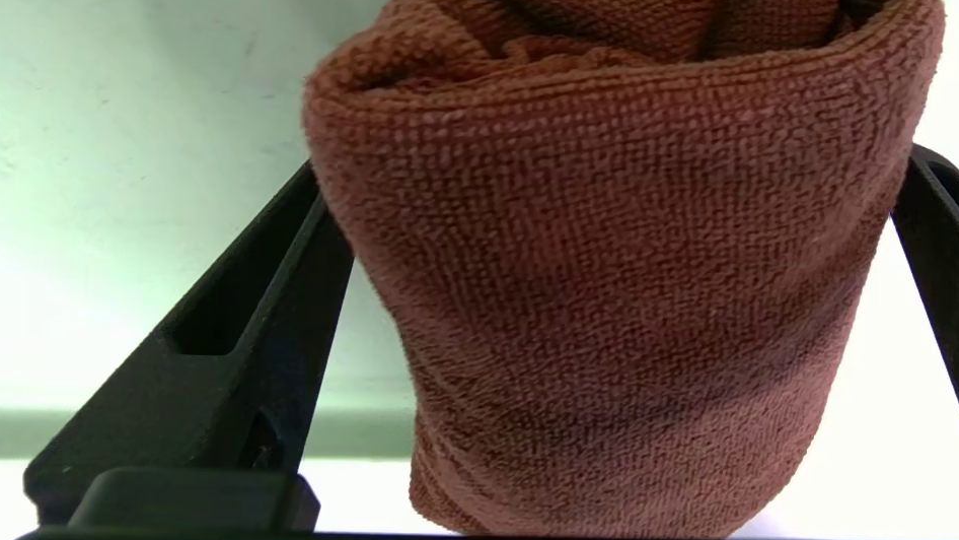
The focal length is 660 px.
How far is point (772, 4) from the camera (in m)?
0.088
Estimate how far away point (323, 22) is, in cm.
12.1
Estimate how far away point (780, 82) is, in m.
0.070
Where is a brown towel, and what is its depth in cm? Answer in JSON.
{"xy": [611, 126], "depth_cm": 6.4}
